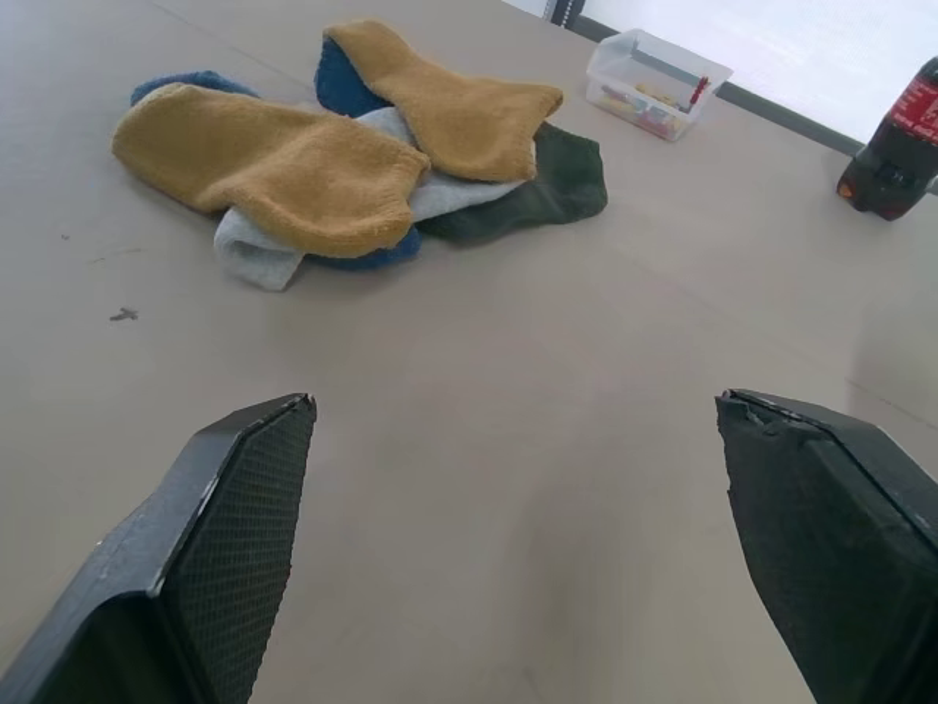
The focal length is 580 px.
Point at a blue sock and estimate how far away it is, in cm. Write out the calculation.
Position in the image: (343, 94)
Edges: (320, 103), (356, 71)
Size in the image = √((356 - 320)² + (103 - 71)²) = 48 px
Actual size ≈ 2.8 cm
Depth = focal length · actual size / size in the image = 580 · 2.8 / 48 = 33.8 cm
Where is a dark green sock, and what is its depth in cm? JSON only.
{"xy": [567, 189], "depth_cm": 34.7}
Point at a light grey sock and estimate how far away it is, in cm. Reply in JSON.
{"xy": [249, 253], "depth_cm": 23.9}
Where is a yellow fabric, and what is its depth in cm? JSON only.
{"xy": [327, 184], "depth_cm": 24.4}
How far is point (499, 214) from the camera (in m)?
0.297
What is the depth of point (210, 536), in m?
0.062
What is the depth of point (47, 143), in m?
0.280
